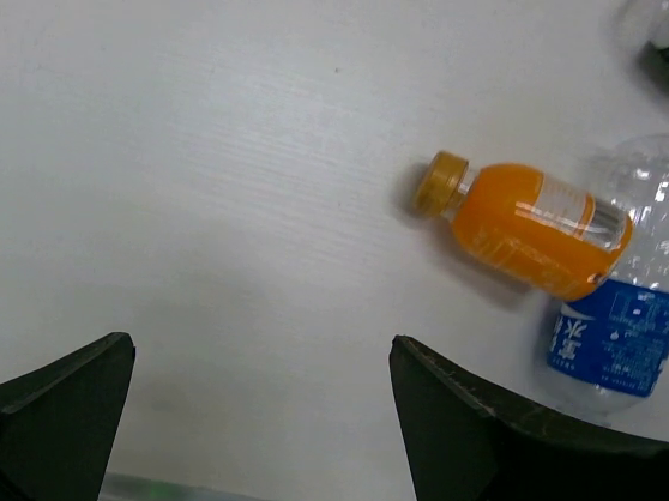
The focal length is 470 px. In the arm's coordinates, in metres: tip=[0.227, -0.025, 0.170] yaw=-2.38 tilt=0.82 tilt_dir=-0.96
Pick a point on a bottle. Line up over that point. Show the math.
Bottle: pixel (537, 228)
Spot straight below the gripper: (229, 299)
Offset right in the image ~ 0.173 m
Offset up in the image ~ 0.045 m
Image right, in the arm's axes = (cos(yaw), sin(yaw)) = (cos(-2.38), sin(-2.38)) = (-0.724, -0.690)
Image up, in the arm's axes = (-sin(yaw), cos(yaw)) = (0.690, -0.724)
Move = offset right * image right + offset up * image up = 0.173 * (-0.724, -0.690) + 0.045 * (0.690, -0.724) = (-0.094, -0.152) m
New position = tip + move = (0.227, -0.025) + (-0.094, -0.152) = (0.133, -0.177) m
Length of the move = sqrt((-0.094)**2 + (-0.152)**2) = 0.179 m
Lined up before the move (within 0.02 m)? 0.179 >= 0.02, so no
